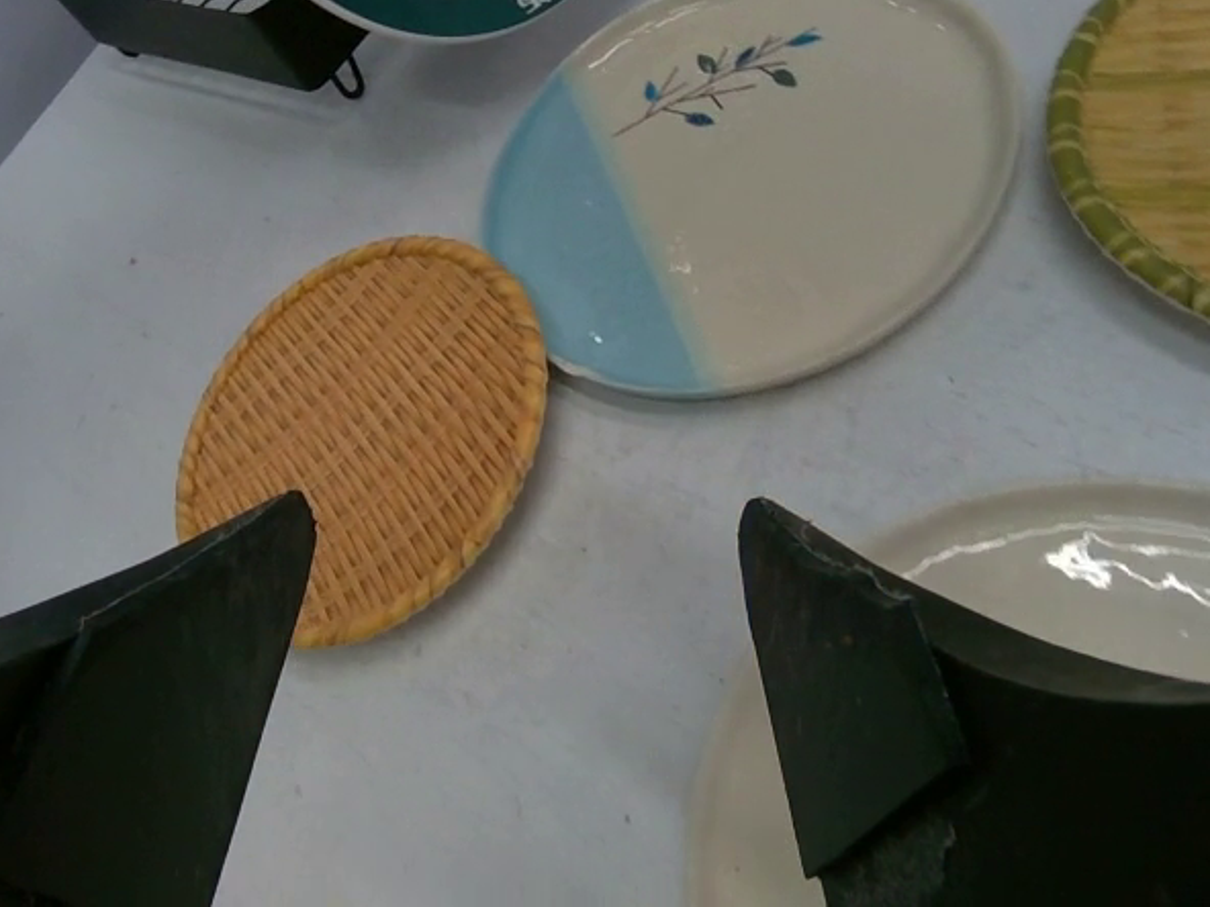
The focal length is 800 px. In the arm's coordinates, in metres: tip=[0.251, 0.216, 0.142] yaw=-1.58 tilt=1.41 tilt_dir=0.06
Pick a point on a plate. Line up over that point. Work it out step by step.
Plate: pixel (767, 162)
Spot straight below the gripper: (696, 661)
Gap right in the picture ~ 0.047 m
Gap up in the picture ~ 0.181 m
Picture right, in the arm's axes = (cos(yaw), sin(yaw)) = (cos(-1.58), sin(-1.58)) = (-0.009, -1.000)
Picture up, in the arm's axes = (-sin(yaw), cos(yaw)) = (1.000, -0.009)
Move = gap right * picture right + gap up * picture up = 0.047 * (-0.009, -1.000) + 0.181 * (1.000, -0.009) = (0.181, -0.049) m
Target = tip + move = (0.251, 0.216) + (0.181, -0.049) = (0.432, 0.167) m
Length of the move = sqrt(0.181**2 + (-0.049)**2) = 0.188 m
Lined up to begin with (within 0.02 m)? 0.188 >= 0.02, so no
